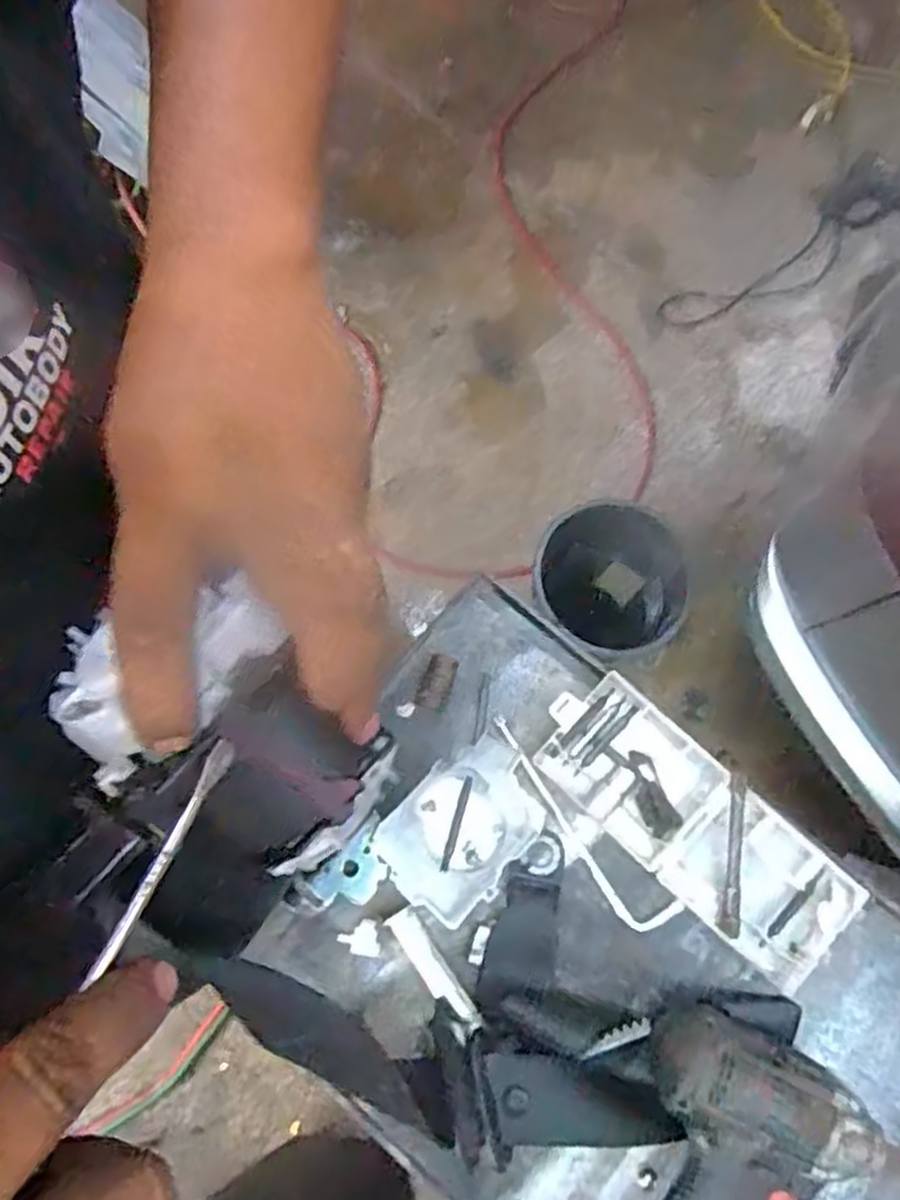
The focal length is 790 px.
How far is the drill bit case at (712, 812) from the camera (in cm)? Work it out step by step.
Edge pixels: (551, 703), (829, 947)
Physical size ≈ 25.3 cm
Size in pixels = √((829 − 551)² + (947 − 703)²) = 370 px
Depth = focal length × physical size ÷ size in pixels = 790 × 25.3 ÷ 370 = 54.0 cm
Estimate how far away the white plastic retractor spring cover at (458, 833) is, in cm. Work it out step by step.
Edge pixels: (516, 760), (393, 885)
Physical size ≈ 11.8 cm
Size in pixels = √((516 − 393)² + (885 − 760)²) = 175 px
Depth = focal length × physical size ÷ size in pixels = 790 × 11.8 ÷ 175 = 53.3 cm
